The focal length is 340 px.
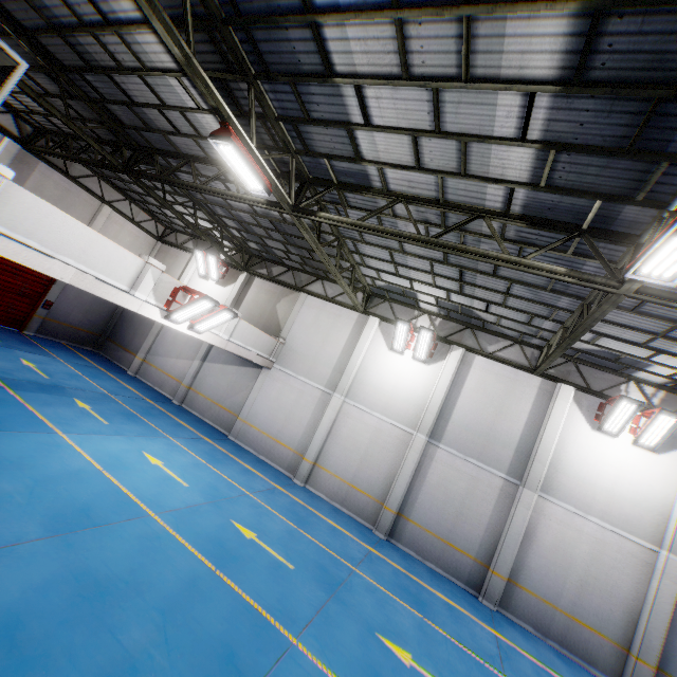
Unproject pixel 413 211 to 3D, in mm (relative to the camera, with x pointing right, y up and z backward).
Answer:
(1907, 3260, -8656)

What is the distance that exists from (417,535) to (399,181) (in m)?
12.1

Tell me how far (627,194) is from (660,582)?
38.2 ft

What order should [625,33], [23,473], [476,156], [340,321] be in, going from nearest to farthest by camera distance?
[625,33] → [476,156] → [23,473] → [340,321]

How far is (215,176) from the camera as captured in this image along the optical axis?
10586mm

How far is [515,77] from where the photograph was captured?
470cm

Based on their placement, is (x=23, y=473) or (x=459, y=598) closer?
(x=23, y=473)

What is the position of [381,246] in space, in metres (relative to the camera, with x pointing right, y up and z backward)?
(1.42, 3.03, -11.23)

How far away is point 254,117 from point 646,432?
1455cm

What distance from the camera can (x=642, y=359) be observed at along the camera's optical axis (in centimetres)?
1043

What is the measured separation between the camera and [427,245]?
7574 mm

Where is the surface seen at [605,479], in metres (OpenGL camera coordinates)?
(8.96, -4.74, -11.35)

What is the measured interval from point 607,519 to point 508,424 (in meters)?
3.96

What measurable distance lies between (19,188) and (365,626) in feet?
37.7

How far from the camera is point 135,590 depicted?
214 inches

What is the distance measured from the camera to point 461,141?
5965 mm

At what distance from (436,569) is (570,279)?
11.0 m

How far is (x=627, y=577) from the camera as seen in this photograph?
34.4ft

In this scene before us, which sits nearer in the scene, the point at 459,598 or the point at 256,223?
the point at 459,598

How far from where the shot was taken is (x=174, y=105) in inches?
354

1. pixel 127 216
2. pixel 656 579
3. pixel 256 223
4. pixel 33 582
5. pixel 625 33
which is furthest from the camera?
pixel 127 216

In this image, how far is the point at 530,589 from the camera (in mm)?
11133

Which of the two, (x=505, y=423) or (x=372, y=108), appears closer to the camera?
(x=372, y=108)
